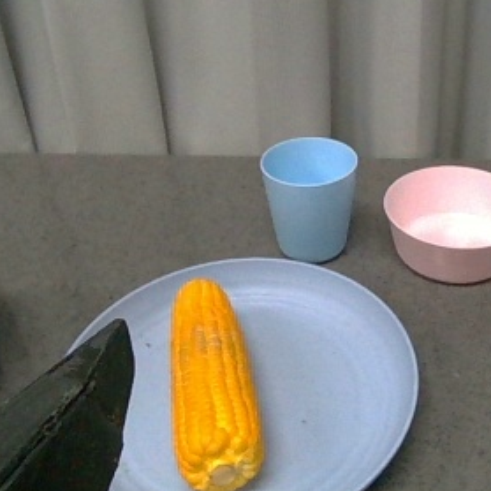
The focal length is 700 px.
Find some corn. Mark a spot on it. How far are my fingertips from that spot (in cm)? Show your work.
Where the fingertips would meet: pixel (402, 338), depth ≈ 10.0 cm
Corn: pixel (215, 417), depth ≈ 37.6 cm
Forward = object depth − fingertip depth = 37.6 − 10.0 = 27.6 cm
Right of the fingertips ≈ -7.9 cm
Down from the fingertips ≈ 10.5 cm
Distance = √(forward² + right² + down²) = √(27.6² + (-7.9)² + 10.5²) = 30.6 cm
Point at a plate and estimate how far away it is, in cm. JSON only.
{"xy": [333, 358], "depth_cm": 47.5}
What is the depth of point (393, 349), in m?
0.459
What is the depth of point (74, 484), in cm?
8.2
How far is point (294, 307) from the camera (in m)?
0.515
